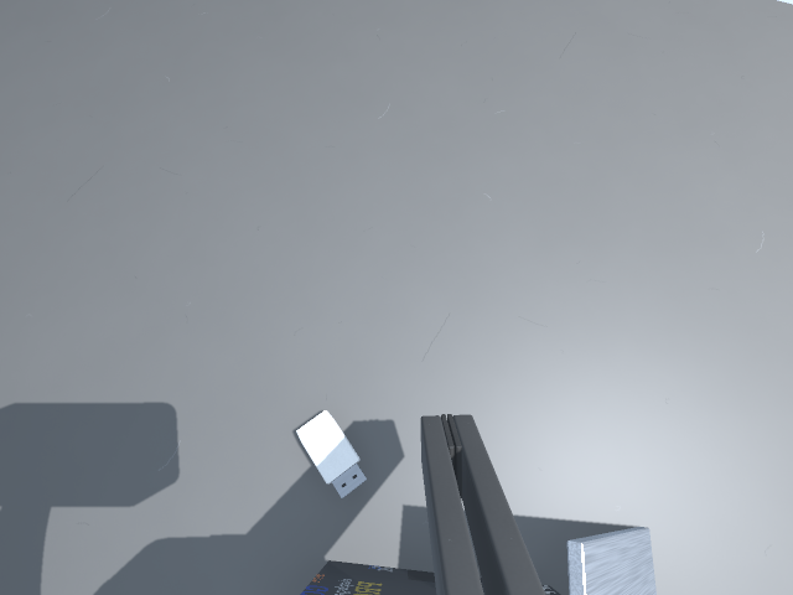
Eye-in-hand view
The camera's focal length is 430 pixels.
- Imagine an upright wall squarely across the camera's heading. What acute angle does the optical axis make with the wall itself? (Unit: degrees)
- 22°
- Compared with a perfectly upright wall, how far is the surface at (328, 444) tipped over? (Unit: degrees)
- 90°
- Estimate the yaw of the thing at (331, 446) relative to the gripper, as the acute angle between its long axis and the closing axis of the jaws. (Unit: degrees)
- 55°
